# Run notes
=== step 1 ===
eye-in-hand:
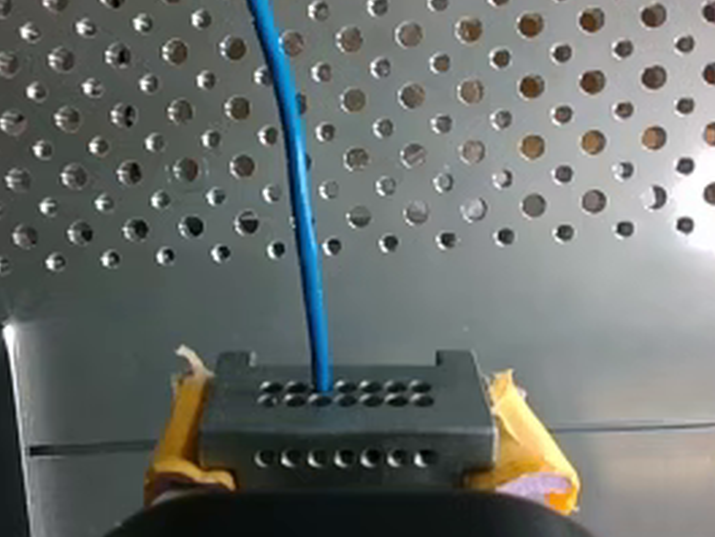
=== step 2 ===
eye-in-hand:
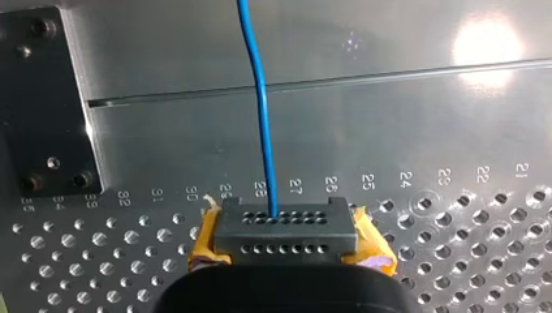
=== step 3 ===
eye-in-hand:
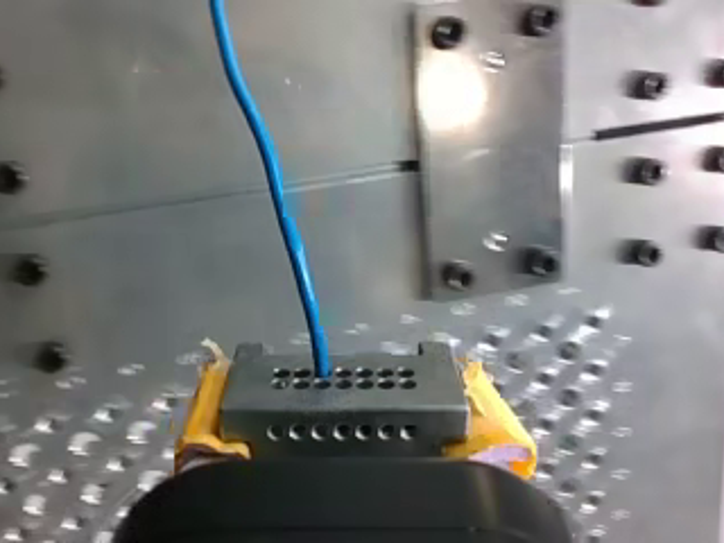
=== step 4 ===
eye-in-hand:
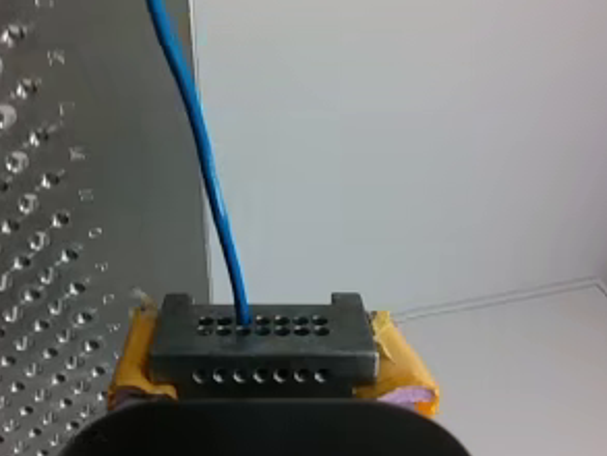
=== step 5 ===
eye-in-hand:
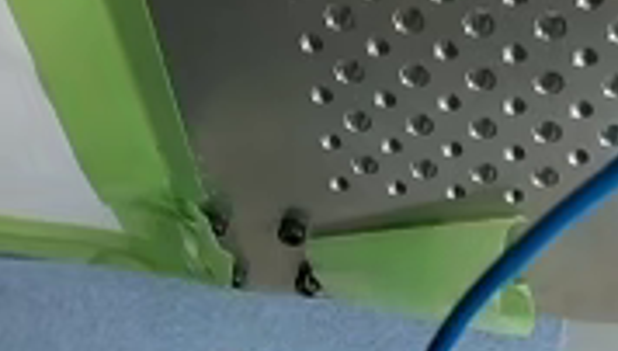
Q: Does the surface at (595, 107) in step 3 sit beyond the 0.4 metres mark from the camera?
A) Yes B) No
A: B) No
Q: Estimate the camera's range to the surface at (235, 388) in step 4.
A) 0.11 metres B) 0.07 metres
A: A) 0.11 metres
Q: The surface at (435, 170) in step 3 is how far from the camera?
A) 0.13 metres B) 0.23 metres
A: B) 0.23 metres
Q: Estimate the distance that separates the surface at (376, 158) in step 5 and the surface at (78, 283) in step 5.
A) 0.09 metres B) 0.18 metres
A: B) 0.18 metres
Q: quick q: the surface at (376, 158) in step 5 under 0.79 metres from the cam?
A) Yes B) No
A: A) Yes
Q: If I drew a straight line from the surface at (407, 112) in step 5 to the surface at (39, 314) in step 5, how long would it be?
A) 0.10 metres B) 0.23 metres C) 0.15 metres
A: B) 0.23 metres
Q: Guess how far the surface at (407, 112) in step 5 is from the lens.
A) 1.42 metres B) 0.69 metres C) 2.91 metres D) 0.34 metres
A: D) 0.34 metres
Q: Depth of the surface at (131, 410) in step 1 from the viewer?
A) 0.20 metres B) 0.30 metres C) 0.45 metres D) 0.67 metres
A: B) 0.30 metres
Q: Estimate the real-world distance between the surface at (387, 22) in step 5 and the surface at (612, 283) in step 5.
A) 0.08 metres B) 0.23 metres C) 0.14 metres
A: C) 0.14 metres
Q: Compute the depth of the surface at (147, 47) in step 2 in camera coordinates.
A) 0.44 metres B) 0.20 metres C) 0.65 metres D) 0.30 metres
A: B) 0.20 metres
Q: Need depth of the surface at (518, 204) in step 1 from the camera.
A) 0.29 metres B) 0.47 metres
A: A) 0.29 metres
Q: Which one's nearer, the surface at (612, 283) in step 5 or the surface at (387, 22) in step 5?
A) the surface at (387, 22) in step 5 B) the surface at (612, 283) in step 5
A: A) the surface at (387, 22) in step 5
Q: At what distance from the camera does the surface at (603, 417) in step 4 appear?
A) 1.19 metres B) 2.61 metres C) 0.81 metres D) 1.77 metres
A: A) 1.19 metres
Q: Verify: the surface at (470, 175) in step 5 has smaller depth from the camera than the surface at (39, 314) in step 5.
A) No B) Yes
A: B) Yes
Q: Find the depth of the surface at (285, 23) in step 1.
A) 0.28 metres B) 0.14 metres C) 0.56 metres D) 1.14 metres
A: A) 0.28 metres
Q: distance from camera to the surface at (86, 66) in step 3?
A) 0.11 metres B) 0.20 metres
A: B) 0.20 metres
